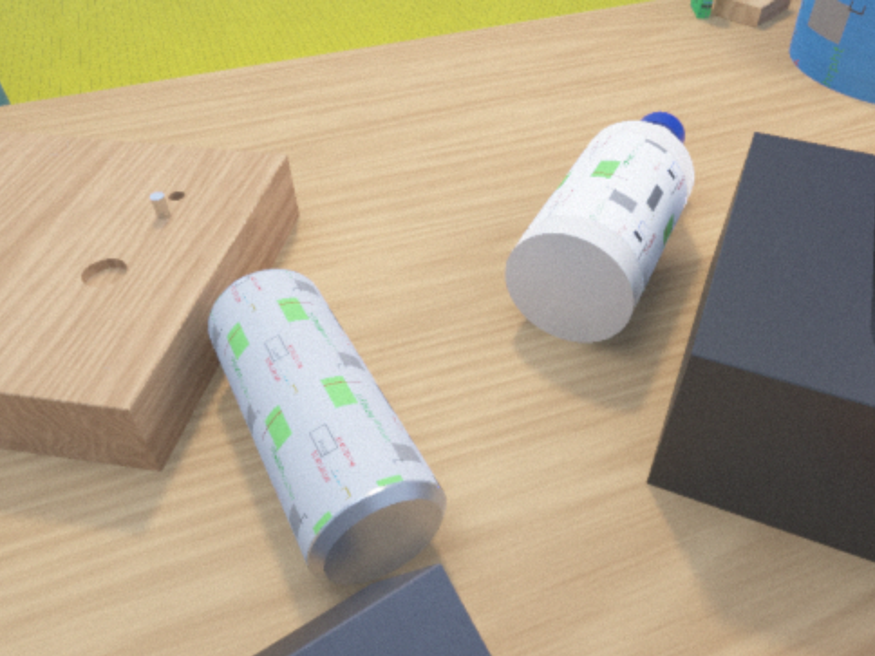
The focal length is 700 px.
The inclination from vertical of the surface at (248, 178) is 90 deg.
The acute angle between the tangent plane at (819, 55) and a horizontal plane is 86 deg.
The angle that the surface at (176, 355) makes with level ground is 89 deg.
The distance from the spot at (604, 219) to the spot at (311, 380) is 149 millimetres.
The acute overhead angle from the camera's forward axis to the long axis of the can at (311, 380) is 27 deg.
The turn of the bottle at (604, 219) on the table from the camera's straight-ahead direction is 29 deg.
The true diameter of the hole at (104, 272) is 20 millimetres.
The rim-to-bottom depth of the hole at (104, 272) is 6 millimetres.
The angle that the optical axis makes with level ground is 44 deg.
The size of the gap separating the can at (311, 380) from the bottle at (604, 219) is 83 millimetres.
